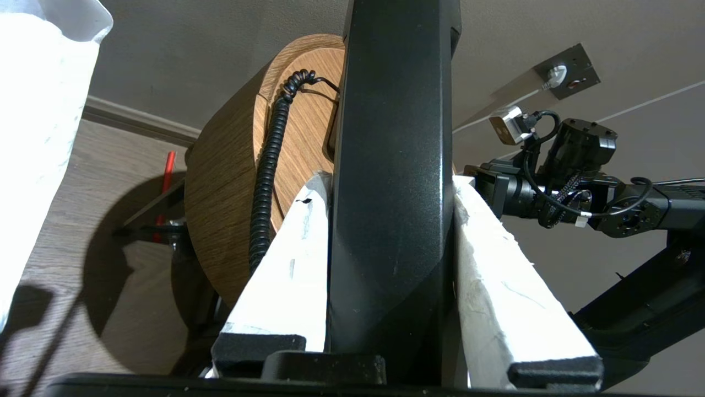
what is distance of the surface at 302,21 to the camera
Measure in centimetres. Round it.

~56 cm

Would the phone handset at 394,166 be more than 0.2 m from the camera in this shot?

nope

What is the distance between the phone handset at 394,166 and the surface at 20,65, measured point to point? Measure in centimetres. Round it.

~21 cm

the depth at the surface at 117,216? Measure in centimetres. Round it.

~74 cm

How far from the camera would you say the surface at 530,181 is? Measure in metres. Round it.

~0.41 m

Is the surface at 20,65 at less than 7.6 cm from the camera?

nope

